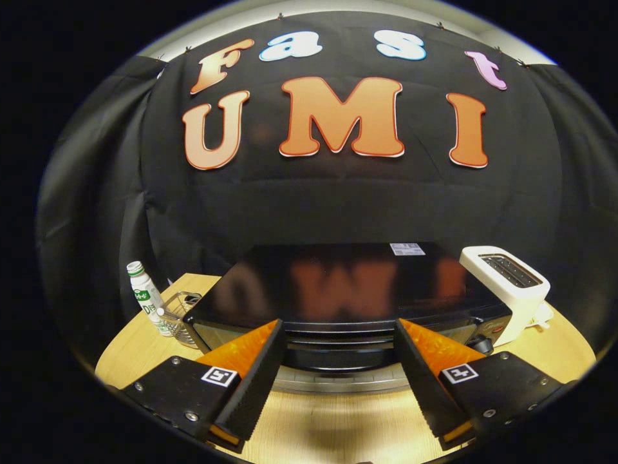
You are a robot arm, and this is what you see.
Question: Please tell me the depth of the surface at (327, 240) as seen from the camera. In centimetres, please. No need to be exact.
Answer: Approximately 61 cm

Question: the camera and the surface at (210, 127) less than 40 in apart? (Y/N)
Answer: Y

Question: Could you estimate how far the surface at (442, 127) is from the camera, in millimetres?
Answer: Approximately 449 mm

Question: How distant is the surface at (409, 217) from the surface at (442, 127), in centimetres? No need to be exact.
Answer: Approximately 34 cm

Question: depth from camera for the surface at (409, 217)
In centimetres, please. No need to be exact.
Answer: Approximately 55 cm

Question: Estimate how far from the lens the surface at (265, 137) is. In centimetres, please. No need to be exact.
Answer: Approximately 54 cm

